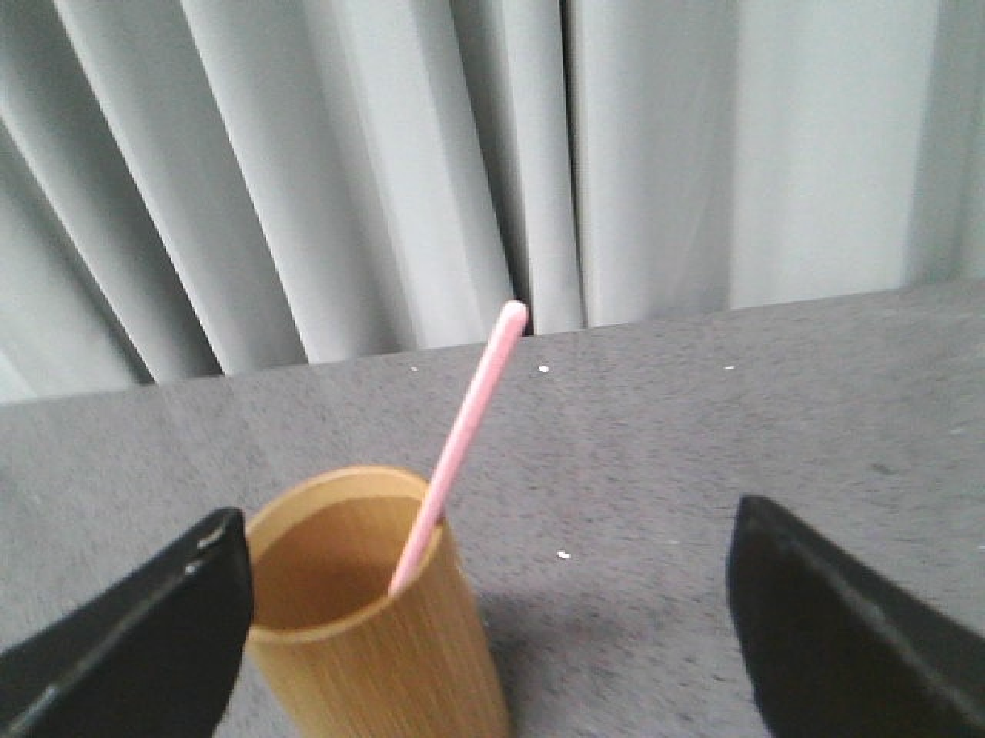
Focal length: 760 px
left or right to line up w/ the bamboo holder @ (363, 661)? Format: JSON
=> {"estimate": "left"}
Compute the distance along the gripper's forward axis from the finger tips to the bamboo holder. Use mm. Format: JSON
=> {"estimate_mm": 96}
Which vertical way does the arm shift, in its camera's picture, to aim straight at the bamboo holder? Format: JSON
=> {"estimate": "down"}
